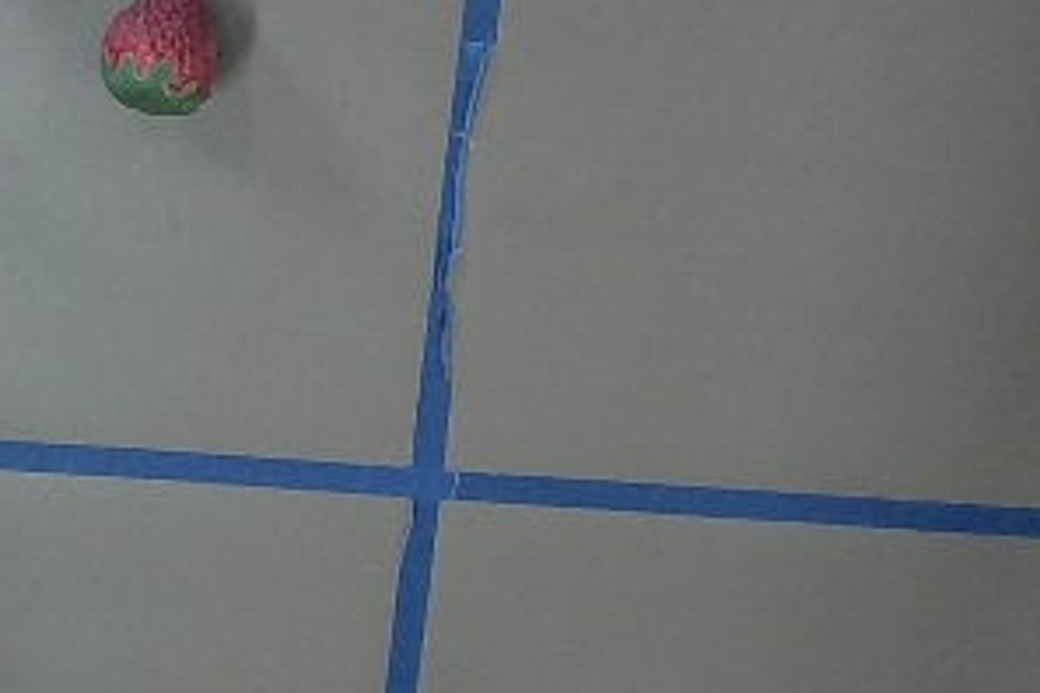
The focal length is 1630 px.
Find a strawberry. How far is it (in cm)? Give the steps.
Location: (155, 57)
Edge pixels: (103, 45), (215, 45)
Size in pixels = 215 - 103 = 112 px
Actual size ~ 2.9 cm
Distance = focal length * actual size / size in pixels = 1630 * 2.9 / 112 = 42.2 cm
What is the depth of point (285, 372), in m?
0.472
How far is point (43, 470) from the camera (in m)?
0.482
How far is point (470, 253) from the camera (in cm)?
46.0
